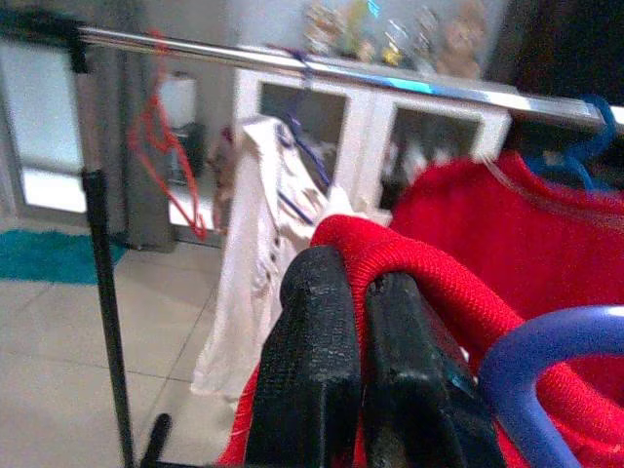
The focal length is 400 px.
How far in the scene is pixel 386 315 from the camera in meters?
0.066

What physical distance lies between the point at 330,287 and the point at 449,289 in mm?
26

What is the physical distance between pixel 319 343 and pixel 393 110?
0.979 metres

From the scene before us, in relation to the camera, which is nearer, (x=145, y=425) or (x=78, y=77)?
(x=78, y=77)

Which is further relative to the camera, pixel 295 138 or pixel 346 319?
pixel 295 138

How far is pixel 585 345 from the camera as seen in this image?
6.1 cm

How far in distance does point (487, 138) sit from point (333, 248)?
101.2cm

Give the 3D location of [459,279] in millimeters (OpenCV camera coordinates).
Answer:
(29, 9, 79)

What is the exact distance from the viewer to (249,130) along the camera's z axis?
47.4 cm

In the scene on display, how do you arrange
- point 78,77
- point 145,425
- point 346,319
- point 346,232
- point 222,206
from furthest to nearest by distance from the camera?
1. point 145,425
2. point 222,206
3. point 78,77
4. point 346,232
5. point 346,319

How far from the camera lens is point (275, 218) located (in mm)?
493

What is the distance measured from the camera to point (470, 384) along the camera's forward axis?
0.063 m

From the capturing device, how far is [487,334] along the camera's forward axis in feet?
0.255

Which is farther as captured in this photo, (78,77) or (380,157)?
(380,157)

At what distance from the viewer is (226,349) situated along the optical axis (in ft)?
2.077

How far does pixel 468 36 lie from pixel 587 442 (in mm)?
1271

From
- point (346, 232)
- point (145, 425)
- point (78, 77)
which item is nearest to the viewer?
point (346, 232)

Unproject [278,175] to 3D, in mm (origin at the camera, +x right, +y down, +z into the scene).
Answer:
(-44, -71, 483)

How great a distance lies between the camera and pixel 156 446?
2.854ft

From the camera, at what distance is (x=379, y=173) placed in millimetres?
1035

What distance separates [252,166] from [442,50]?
91.1 centimetres

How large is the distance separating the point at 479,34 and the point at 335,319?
1.293 metres

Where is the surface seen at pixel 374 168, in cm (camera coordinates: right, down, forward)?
(15.7, -17.1, 102.9)
